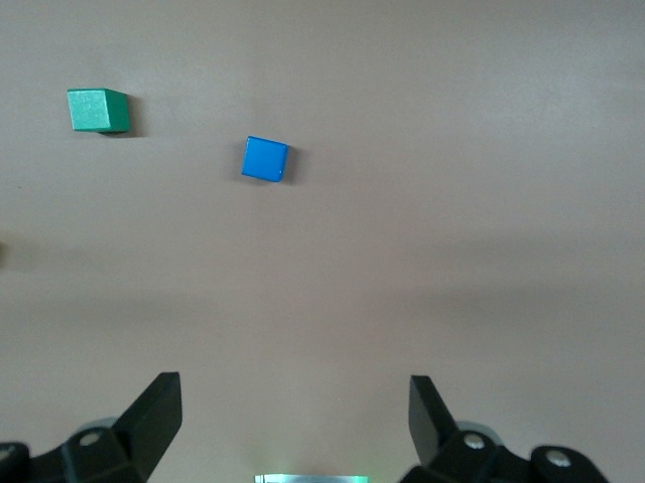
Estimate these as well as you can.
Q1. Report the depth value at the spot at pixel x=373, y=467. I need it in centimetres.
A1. 65.4 centimetres

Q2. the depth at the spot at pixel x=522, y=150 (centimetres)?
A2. 53.5 centimetres

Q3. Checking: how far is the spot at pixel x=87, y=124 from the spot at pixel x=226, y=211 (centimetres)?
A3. 20.3 centimetres

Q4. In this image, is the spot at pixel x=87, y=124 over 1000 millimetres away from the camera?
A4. no

